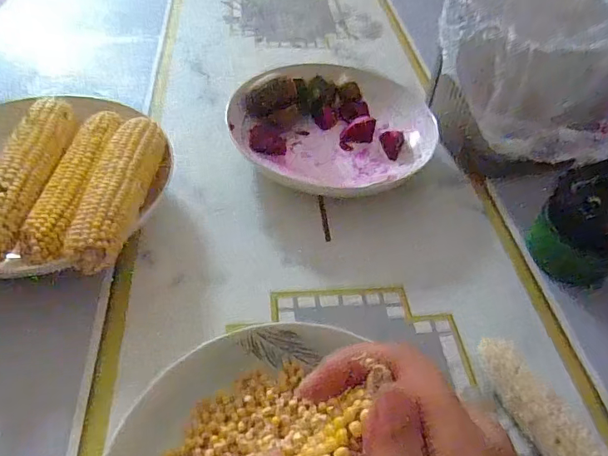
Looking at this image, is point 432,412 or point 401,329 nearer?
point 432,412

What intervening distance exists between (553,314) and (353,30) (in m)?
0.49

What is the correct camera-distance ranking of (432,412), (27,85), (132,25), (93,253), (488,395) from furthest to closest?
(132,25)
(27,85)
(488,395)
(93,253)
(432,412)

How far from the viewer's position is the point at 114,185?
329 mm

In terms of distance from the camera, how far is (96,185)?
328 millimetres

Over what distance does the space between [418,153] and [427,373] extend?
325mm

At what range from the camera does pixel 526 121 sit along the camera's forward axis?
1.292ft

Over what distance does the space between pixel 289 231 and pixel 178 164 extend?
5.45 inches

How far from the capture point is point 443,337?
35.2 cm

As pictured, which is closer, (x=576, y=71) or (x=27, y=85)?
(x=576, y=71)

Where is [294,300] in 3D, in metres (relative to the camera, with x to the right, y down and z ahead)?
(-0.008, 0.057, 0.364)

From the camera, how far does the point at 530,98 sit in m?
0.39

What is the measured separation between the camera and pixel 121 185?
13.08 inches

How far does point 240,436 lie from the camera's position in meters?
0.27

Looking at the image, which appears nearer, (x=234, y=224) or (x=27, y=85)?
(x=234, y=224)

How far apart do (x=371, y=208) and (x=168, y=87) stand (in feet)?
0.94

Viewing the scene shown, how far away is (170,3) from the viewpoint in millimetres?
697

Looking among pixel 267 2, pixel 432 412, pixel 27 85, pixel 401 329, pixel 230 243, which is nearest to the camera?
pixel 432 412

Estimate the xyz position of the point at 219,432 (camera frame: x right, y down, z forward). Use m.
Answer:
(-0.049, 0.117, 0.269)

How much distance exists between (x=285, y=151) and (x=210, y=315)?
19.1cm

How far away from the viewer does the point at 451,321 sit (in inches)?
14.20

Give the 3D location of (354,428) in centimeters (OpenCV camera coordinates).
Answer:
(1.9, 7.3, 17.2)

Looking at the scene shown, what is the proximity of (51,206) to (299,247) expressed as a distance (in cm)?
19.1
